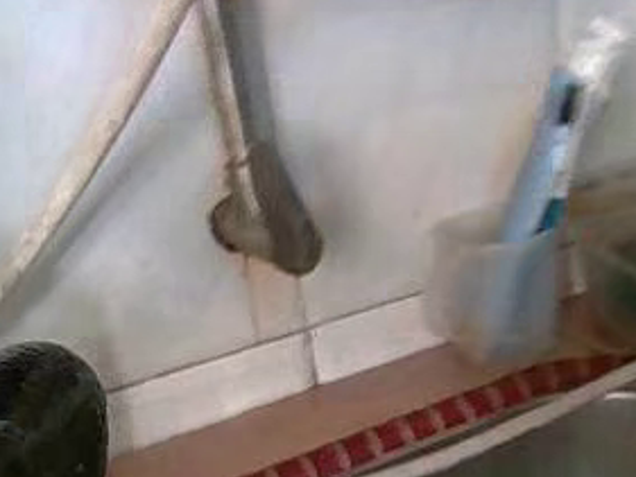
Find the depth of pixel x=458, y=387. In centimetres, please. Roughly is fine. ~51 cm
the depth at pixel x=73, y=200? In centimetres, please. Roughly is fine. ~42 cm
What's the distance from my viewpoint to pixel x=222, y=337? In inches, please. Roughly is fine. ~20 in
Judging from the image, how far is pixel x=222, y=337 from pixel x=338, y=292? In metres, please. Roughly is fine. ~0.07 m
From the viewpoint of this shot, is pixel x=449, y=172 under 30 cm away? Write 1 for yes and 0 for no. 0
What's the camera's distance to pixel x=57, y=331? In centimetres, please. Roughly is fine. ~46 cm
